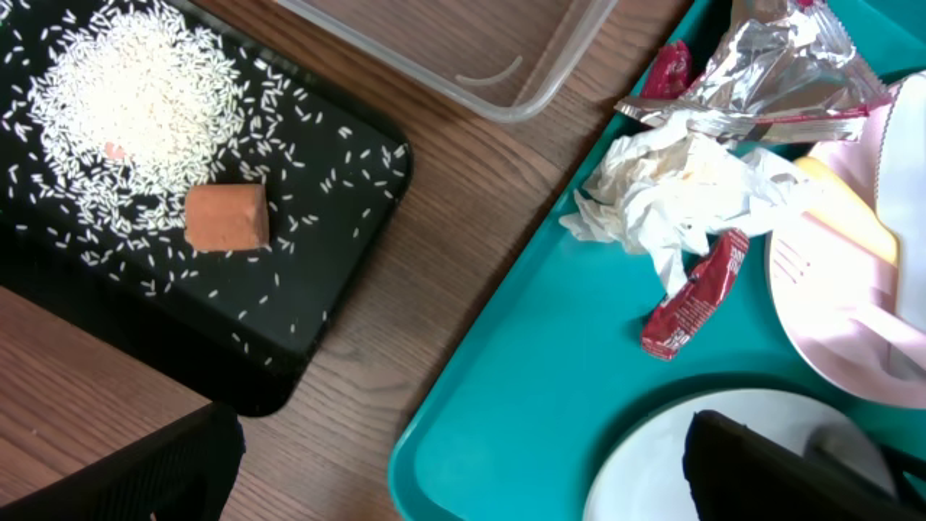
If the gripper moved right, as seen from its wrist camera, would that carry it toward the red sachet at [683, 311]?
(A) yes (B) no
A
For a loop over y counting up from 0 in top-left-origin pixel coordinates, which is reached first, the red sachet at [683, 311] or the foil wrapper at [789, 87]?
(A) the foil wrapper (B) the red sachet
A
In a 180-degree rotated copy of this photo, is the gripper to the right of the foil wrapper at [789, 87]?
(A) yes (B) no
A
